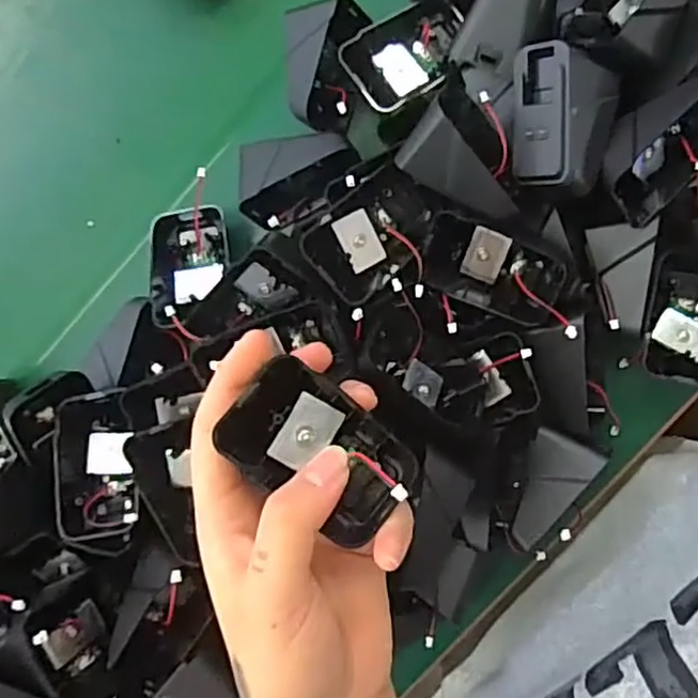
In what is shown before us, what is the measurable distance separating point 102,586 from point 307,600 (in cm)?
17.5

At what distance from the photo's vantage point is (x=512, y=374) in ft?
1.179

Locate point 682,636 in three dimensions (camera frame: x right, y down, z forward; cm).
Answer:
(12.1, 10.3, 23.6)

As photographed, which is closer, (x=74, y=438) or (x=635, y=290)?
(x=635, y=290)

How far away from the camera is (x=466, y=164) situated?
0.300 metres

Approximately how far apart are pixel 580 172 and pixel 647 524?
19.3cm

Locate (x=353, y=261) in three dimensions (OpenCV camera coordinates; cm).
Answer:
(0.4, -4.5, 34.0)

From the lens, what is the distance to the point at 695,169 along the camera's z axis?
31.0cm

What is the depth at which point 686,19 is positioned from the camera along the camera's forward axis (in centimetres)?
28.9

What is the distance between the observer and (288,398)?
0.263 meters

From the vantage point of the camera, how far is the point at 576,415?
0.340m

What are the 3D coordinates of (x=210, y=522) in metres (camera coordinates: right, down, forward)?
(-0.050, 0.064, 0.264)

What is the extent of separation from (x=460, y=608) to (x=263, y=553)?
0.553 ft

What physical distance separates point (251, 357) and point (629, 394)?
0.224 meters

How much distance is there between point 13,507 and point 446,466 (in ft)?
0.759

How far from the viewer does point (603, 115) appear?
11.71 inches

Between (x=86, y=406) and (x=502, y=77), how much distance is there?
0.879 ft

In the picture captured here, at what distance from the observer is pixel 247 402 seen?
25.5 centimetres

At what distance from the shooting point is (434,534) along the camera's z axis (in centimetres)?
32.9
